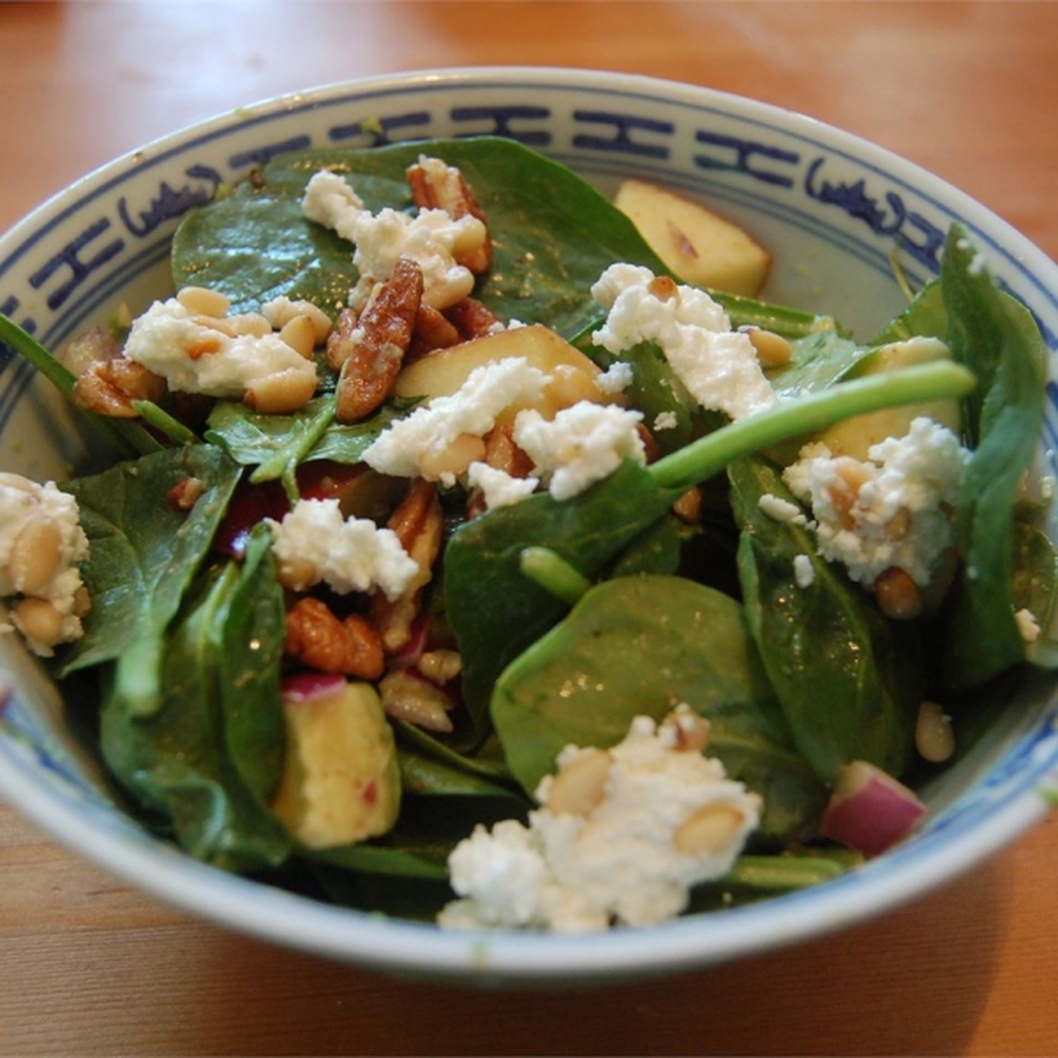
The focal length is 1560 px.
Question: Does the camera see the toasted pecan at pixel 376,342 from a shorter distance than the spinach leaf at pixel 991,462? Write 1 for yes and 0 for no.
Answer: 0

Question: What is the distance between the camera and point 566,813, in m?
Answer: 0.211

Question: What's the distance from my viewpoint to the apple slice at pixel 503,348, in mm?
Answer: 260

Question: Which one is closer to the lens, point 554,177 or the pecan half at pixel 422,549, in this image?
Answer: pecan half at pixel 422,549

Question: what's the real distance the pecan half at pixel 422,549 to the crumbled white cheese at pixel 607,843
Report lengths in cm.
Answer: 5.8

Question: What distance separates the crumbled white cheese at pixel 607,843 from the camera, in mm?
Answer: 210

